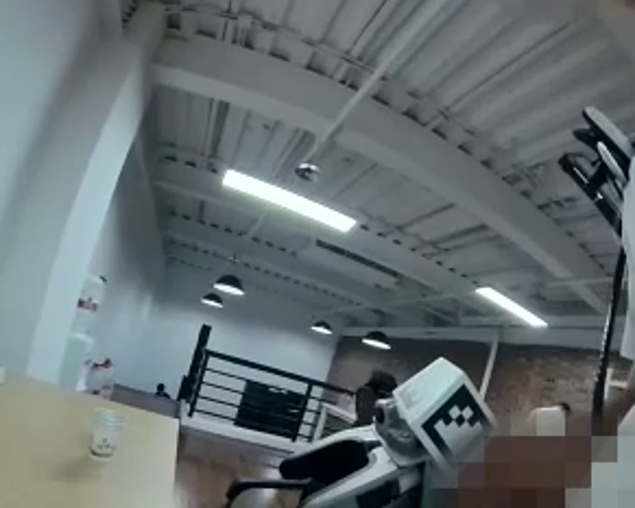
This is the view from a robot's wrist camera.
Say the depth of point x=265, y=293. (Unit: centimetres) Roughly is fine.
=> About 439 cm.
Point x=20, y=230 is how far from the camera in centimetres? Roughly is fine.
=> About 112 cm.
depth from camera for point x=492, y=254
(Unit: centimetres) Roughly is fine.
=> About 395 cm.
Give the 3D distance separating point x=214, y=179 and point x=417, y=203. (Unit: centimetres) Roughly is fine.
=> About 215 cm.
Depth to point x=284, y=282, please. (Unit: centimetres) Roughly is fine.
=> About 454 cm.
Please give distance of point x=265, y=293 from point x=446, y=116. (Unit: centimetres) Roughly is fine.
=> About 293 cm.
